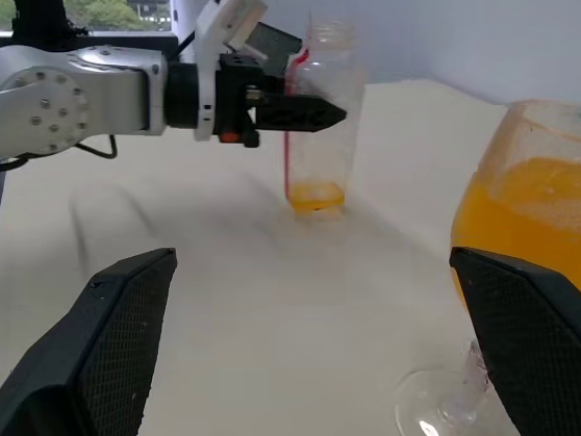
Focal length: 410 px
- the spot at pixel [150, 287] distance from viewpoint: 0.083m
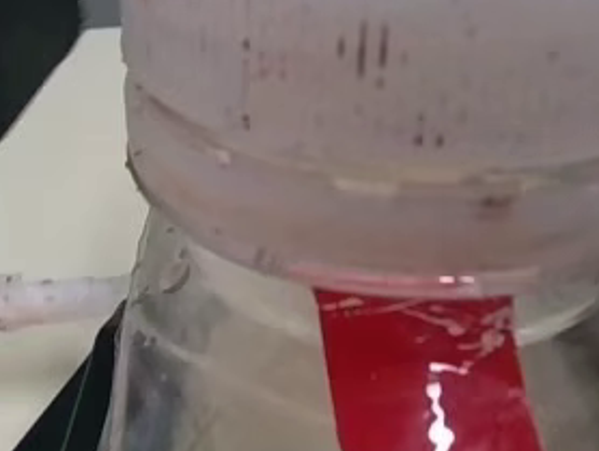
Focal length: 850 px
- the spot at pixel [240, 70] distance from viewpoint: 0.052m
